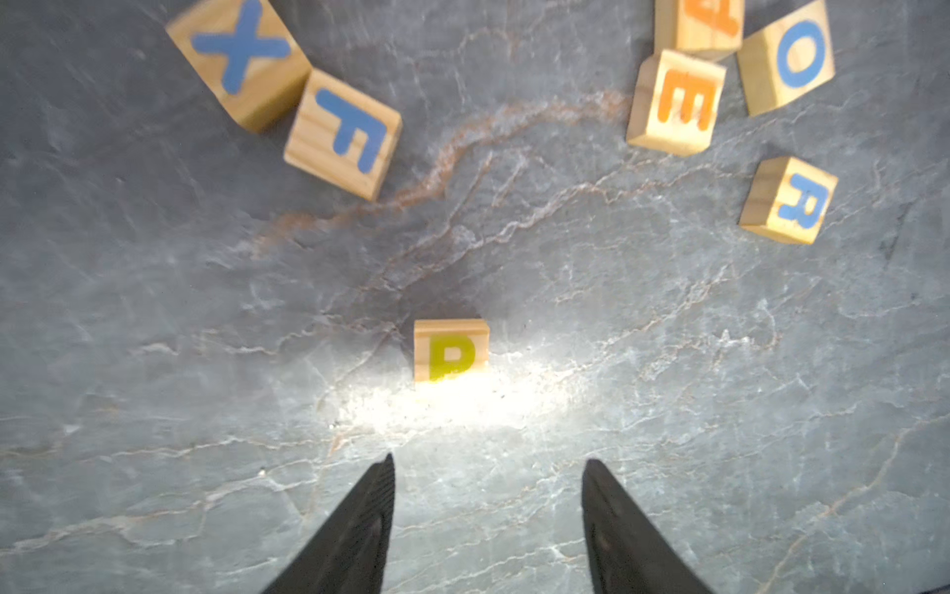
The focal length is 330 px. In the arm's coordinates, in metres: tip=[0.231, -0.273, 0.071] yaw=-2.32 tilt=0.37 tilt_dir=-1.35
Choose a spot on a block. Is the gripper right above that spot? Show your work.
Block: pixel (786, 56)
Spot straight below the gripper: (450, 390)
Offset right in the image ≈ 0.138 m
Offset up in the image ≈ 0.132 m
Image right, in the arm's axes = (cos(yaw), sin(yaw)) = (cos(-2.32), sin(-2.32)) = (-0.681, -0.732)
Image up, in the arm's axes = (-sin(yaw), cos(yaw)) = (0.732, -0.681)
Move = offset right × image right + offset up × image up = 0.138 × (-0.681, -0.732) + 0.132 × (0.732, -0.681) = (0.003, -0.191) m
New position = tip + move = (0.231, -0.273) + (0.003, -0.191) = (0.234, -0.464) m
Distance to move = √(0.003² + (-0.191)²) = 0.191 m
Lined up (within 0.02 m)? 0.191 ≥ 0.02, so no
